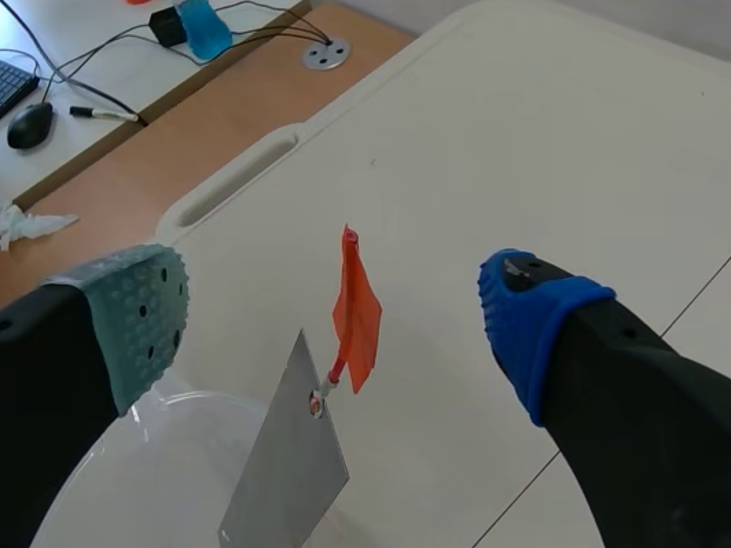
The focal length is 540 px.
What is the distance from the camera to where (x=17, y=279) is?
701 millimetres

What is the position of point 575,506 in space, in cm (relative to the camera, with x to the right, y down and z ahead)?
(8.7, 9.7, 22.3)

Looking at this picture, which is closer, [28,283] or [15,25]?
[28,283]

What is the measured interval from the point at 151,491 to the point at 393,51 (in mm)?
702

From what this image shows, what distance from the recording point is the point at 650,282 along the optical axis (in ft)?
0.87

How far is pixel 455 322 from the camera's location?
0.28m

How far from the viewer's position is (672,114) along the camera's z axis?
12.50 inches

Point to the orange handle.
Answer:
[357, 312]

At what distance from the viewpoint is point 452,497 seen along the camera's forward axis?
237mm

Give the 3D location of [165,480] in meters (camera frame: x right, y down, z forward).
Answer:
(-0.079, 0.082, 0.218)

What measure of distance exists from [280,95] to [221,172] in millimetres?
423

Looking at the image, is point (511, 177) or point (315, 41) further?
point (315, 41)

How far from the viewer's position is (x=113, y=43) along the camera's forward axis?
37.41 inches

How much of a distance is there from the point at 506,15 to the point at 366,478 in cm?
35.0

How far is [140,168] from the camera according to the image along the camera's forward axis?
30.01 inches

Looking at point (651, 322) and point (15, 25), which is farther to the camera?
point (15, 25)

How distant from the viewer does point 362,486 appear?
0.25 metres

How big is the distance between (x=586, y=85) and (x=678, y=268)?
0.15 meters
